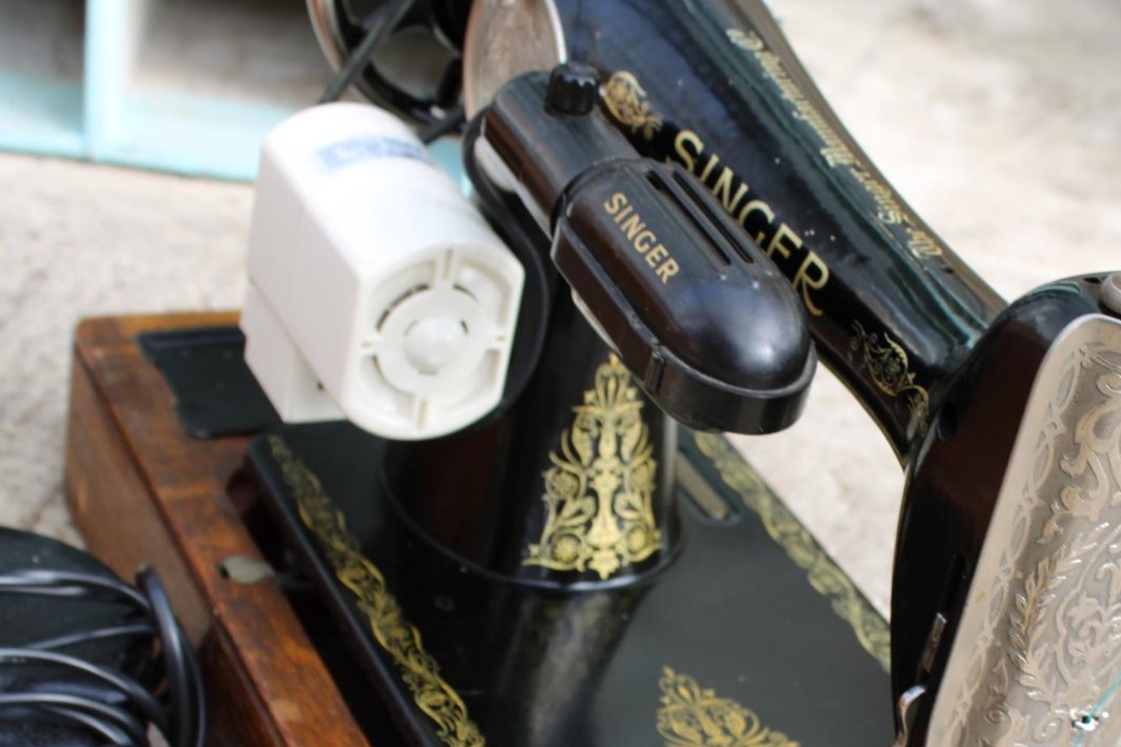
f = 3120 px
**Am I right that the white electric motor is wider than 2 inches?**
yes

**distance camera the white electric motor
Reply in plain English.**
Close to 36.9 inches.

